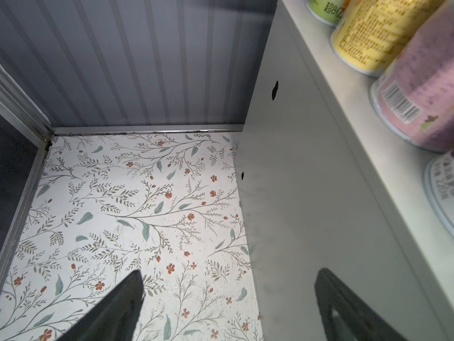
Prompt: In tool terms, how much left/right and up/down until the tool tip points at the yellow-sided can located at (377, 26)? I need it in m. Use a full sentence.
Response: You point straight at the yellow-sided can located at (377, 26) after moving 0.116 meters to the right and 0.115 meters up.

Prompt: if the hand moves 0.3 meters straight ahead, does it still fall short of the yellow-sided can located at (377, 26)
Yes or no?
Response: no

